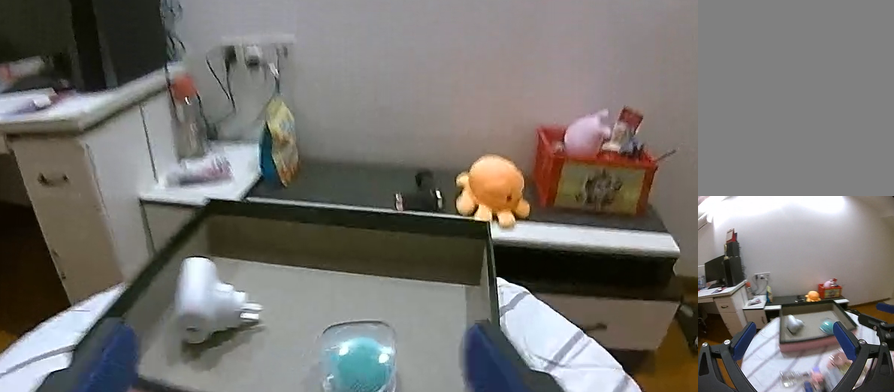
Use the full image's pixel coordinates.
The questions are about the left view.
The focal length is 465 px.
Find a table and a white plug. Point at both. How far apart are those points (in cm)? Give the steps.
Table: pixel (570, 349), depth ≈ 31.3 cm
White plug: pixel (206, 300), depth ≈ 34.5 cm
Difference in the image plane ≈ 29.3 cm
Depth difference = 34.5 - 31.3 = 3.2 cm
Straight-line distance = sqrt(difference in the image plane^2 + depth difference^2) = sqrt(29.3^2 + 3.2^2) = 29.5 cm
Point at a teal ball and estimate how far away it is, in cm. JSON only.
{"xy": [358, 364], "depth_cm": 29.0}
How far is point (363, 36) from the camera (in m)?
1.256
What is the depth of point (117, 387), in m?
0.098
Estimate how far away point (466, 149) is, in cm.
131.5
